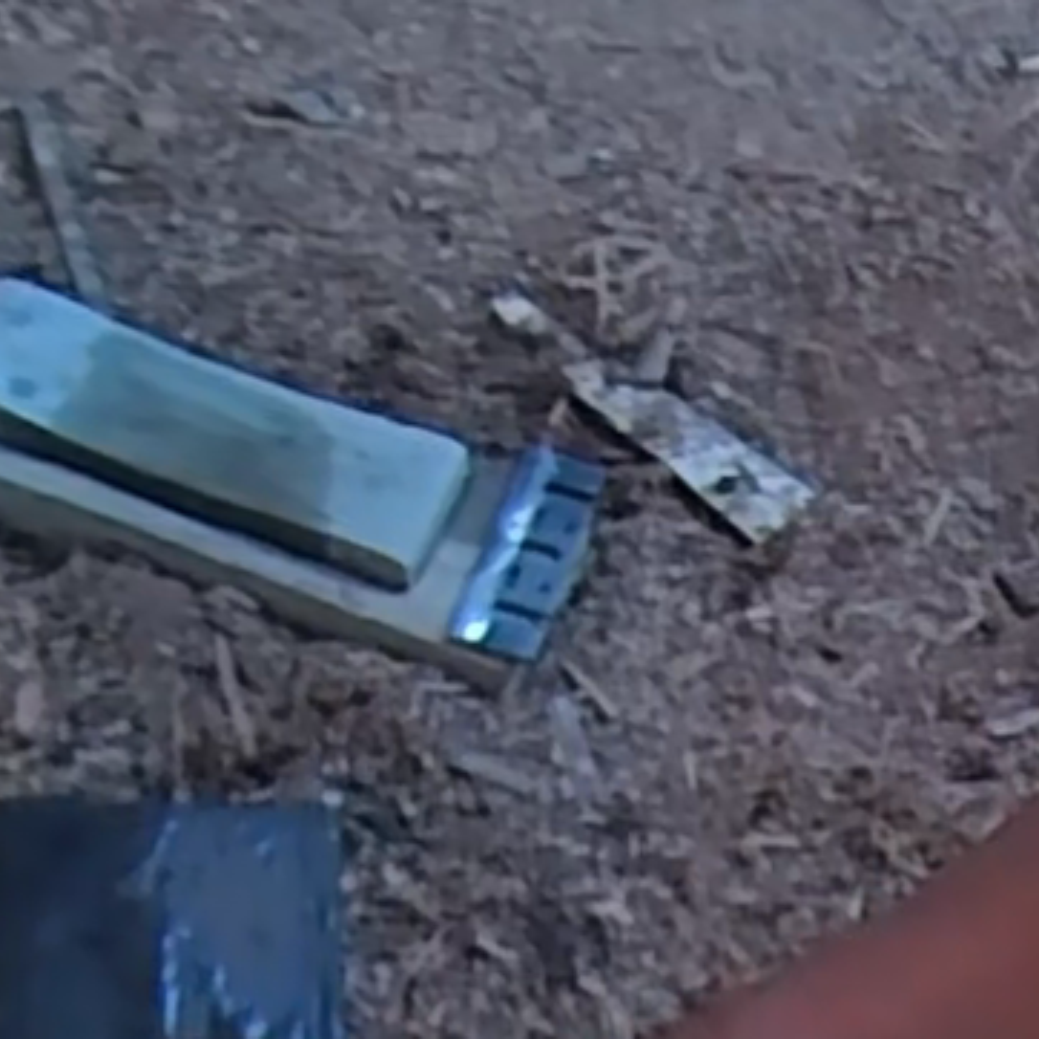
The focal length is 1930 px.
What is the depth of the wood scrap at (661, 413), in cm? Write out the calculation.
Edge pixels: (489, 302), (797, 516)
True size: about 13.5 cm
Size in pixels = sqrt((797 - 489)^2 + (516 - 302)^2) = 375 px
Distance = focal length * true size / size in pixels = 1930 * 13.5 / 375 = 69.5 cm
